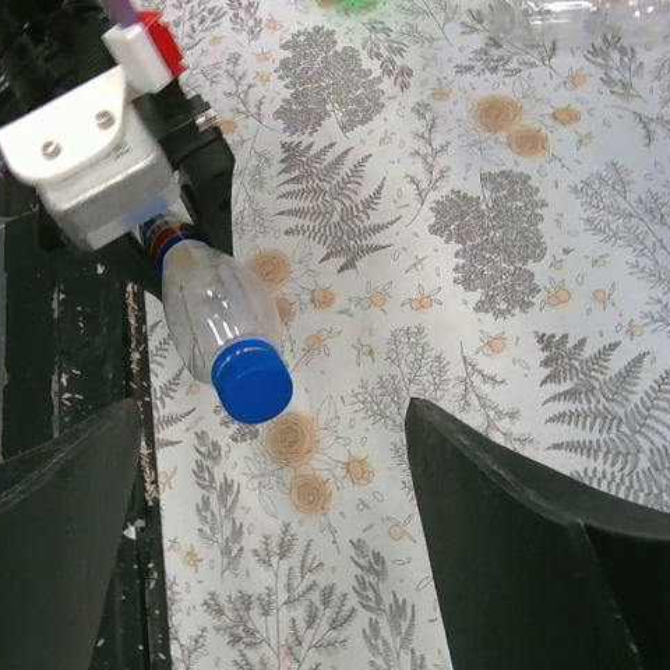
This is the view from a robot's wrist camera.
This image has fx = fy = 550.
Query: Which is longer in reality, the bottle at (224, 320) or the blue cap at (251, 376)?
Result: the bottle
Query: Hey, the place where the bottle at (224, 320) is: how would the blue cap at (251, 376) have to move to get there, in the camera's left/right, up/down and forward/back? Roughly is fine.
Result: left by 13mm, up by 23mm and forward by 26mm
